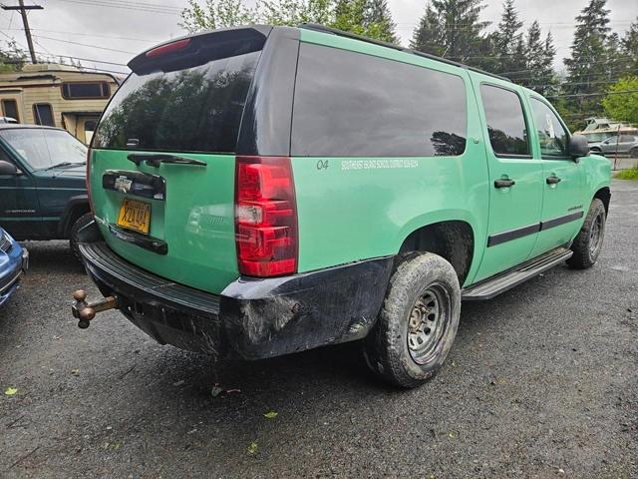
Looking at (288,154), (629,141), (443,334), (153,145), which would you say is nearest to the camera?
(288,154)

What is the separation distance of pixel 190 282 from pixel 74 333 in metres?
2.06

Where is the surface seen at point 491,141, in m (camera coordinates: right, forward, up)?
(1.26, 3.17, 0.71)

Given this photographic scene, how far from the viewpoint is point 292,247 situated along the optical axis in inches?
75.9

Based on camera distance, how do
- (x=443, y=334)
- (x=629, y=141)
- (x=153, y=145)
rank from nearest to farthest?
(x=153, y=145), (x=443, y=334), (x=629, y=141)

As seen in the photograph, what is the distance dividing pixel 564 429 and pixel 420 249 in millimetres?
1311

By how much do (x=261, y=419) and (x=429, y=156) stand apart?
1793 millimetres

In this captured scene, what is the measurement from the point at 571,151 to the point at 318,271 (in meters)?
3.40

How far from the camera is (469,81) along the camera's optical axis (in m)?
3.09

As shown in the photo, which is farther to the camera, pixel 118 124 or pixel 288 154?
pixel 118 124

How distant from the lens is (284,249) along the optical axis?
1.91 meters

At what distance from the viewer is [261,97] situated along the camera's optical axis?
1.88 meters

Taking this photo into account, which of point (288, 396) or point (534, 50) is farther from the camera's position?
point (534, 50)

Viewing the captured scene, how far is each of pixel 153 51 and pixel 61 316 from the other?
2673 millimetres

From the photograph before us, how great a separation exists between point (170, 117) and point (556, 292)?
4.00m

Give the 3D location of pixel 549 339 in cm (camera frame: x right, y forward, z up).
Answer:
(178, 335, -77)

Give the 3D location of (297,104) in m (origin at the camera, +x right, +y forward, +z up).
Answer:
(-0.10, 1.96, 0.61)

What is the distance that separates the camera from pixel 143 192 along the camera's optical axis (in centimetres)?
229

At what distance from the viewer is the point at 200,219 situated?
2.02 m

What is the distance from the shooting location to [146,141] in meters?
2.39

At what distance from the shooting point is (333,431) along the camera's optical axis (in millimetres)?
2318

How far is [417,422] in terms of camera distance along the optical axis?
7.82ft

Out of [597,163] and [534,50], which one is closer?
[597,163]
